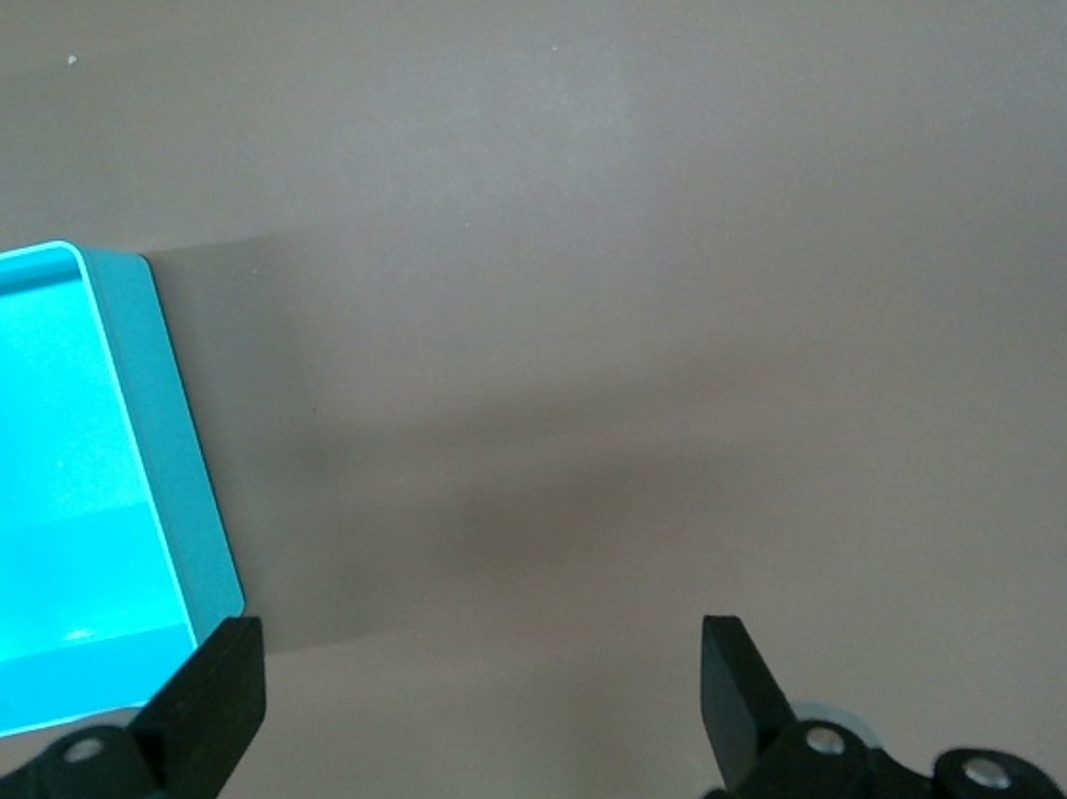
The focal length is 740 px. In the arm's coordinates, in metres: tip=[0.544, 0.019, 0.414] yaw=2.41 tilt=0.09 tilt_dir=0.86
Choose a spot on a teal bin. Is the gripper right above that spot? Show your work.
Teal bin: at (152, 429)
Going straight down, the gripper lands at: (517, 336)
Offset right in the picture ~ -0.253 m
Offset up in the picture ~ -0.049 m
Picture right, in the arm's axes = (cos(yaw), sin(yaw)) = (cos(2.41), sin(2.41)) = (-0.744, 0.668)
Picture up, in the arm's axes = (-sin(yaw), cos(yaw)) = (-0.668, -0.744)
Move = offset right * picture right + offset up * picture up = -0.253 * (-0.744, 0.668) + (-0.049) * (-0.668, -0.744) = (0.221, -0.133) m
Target = tip + move = (0.544, 0.019) + (0.221, -0.133) = (0.765, -0.114) m
Length of the move = sqrt(0.221**2 + (-0.133)**2) = 0.258 m
Lined up (within 0.02 m)? 0.258 >= 0.02, so no
